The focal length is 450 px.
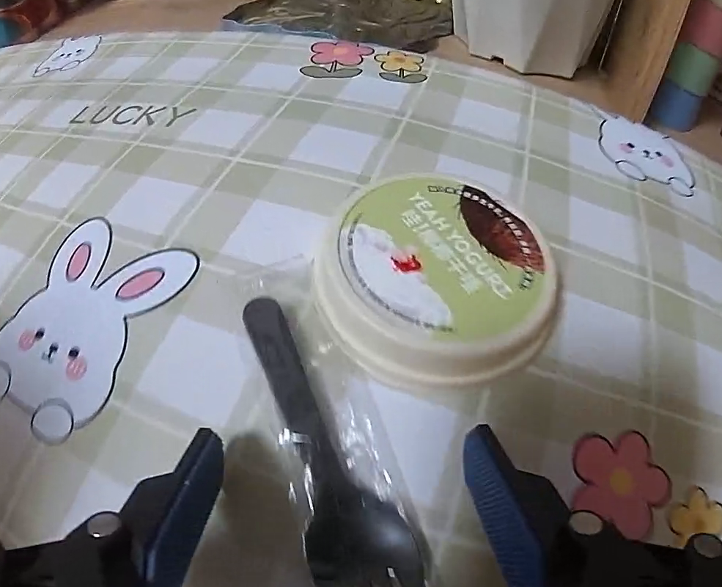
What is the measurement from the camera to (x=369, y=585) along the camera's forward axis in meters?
0.102

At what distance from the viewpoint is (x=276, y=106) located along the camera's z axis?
0.231 metres

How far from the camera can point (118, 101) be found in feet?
0.797

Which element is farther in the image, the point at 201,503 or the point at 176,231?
the point at 176,231

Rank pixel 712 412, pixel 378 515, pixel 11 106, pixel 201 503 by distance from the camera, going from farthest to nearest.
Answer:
pixel 11 106, pixel 712 412, pixel 378 515, pixel 201 503

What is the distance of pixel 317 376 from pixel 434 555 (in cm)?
6.5

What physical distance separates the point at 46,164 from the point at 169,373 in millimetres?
171

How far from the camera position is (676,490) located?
0.387 feet

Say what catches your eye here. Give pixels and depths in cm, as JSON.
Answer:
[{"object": "wrapped fork", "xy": [338, 498], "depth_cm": 11.5}, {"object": "yogurt lid", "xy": [437, 277], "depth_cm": 14.3}]

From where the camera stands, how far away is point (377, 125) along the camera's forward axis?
22.2 centimetres

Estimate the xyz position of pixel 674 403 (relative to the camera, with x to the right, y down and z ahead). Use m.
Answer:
(0.119, 0.039, 0.137)

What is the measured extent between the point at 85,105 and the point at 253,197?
174 millimetres

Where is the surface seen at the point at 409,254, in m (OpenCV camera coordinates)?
(0.016, -0.013, 0.147)

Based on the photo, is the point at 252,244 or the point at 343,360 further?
the point at 252,244

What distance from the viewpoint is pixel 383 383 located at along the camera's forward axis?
0.458ft

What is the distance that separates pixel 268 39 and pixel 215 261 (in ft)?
0.700

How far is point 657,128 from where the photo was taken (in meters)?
0.306

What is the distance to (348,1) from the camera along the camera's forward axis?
42.0 centimetres
